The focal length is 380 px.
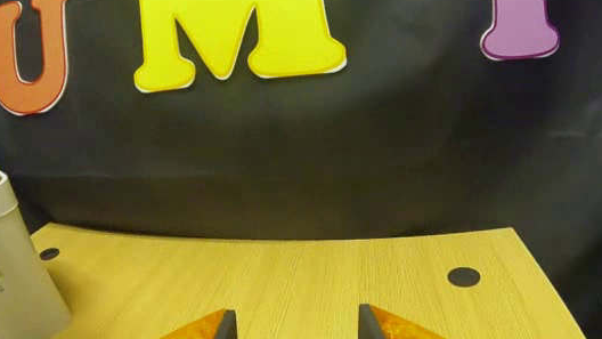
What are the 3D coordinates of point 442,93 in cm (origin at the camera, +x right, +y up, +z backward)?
(22.4, 13.4, -53.2)

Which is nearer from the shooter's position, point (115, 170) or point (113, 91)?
point (113, 91)

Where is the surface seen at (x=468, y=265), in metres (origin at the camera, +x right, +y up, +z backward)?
(0.299, -0.198, -0.586)

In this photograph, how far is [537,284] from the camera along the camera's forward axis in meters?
0.489

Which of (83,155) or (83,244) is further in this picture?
(83,244)

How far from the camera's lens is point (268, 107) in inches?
22.45

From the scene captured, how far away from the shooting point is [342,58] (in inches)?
20.53

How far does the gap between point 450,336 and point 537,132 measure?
0.415m

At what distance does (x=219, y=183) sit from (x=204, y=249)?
176mm

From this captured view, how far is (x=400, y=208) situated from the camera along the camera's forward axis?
66.2cm

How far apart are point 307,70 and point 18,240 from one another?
534 mm

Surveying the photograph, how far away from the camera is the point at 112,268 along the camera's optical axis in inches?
25.43

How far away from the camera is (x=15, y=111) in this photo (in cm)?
62.8

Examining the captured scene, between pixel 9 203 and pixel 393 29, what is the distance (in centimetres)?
64.1

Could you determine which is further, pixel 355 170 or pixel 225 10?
pixel 355 170

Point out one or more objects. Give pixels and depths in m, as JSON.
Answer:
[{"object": "wooden counter", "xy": [297, 275], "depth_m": 0.619}]

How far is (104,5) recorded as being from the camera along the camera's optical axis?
533 mm

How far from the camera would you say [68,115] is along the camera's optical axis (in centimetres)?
62.2
